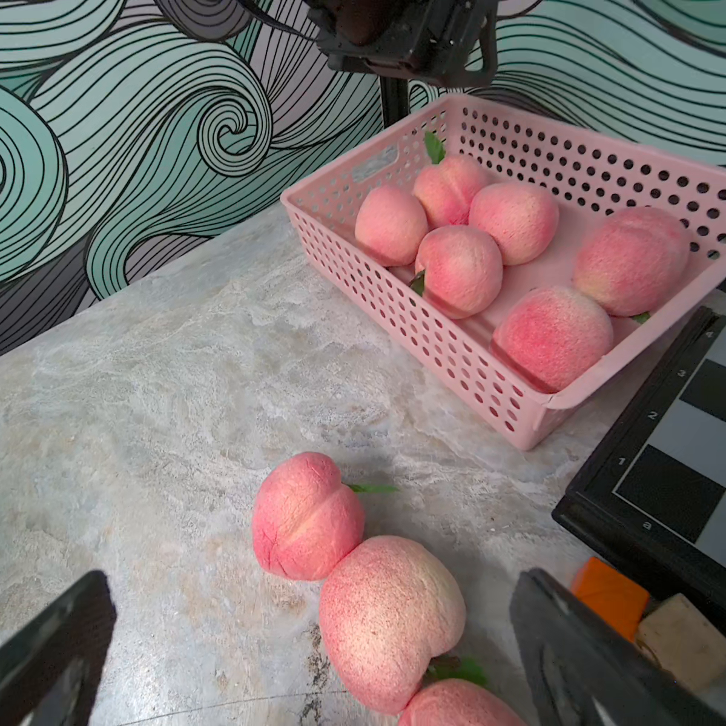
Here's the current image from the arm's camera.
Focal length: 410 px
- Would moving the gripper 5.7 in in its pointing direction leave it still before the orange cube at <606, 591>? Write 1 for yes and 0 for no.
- 0
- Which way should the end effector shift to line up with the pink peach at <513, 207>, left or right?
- Easy: right.
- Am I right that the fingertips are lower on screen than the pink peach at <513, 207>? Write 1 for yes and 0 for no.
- 1.
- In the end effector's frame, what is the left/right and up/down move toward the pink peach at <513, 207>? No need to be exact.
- Shift 18 cm to the right and 4 cm up.
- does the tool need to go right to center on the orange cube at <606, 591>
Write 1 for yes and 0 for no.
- 1
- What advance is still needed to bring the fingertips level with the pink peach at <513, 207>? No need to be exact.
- That'd be 32 cm.
